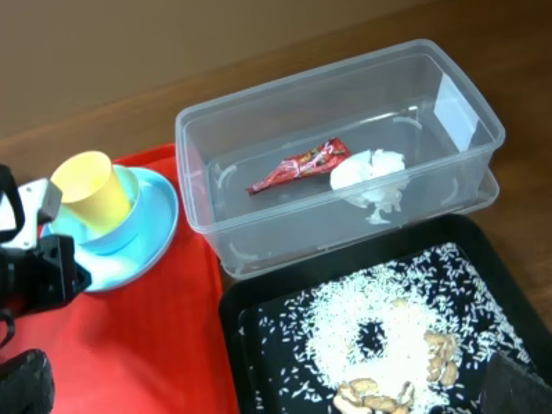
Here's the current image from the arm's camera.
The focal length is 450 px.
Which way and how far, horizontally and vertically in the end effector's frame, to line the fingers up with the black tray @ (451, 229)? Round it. Right 19 centimetres and down 14 centimetres
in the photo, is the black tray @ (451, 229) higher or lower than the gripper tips Higher
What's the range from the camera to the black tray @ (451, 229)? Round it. 46 centimetres
